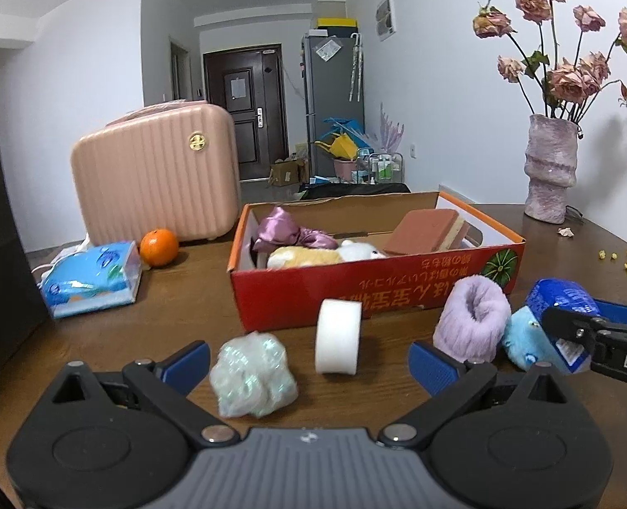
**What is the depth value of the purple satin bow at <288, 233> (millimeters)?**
391 mm.

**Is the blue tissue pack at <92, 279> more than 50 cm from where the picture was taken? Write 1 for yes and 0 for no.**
0

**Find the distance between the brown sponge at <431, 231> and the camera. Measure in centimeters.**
33.4 cm.

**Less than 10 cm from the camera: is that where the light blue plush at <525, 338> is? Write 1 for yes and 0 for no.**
0

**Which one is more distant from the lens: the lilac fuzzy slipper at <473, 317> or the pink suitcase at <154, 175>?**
The pink suitcase.

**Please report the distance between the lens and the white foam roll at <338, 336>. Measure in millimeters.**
215 mm.

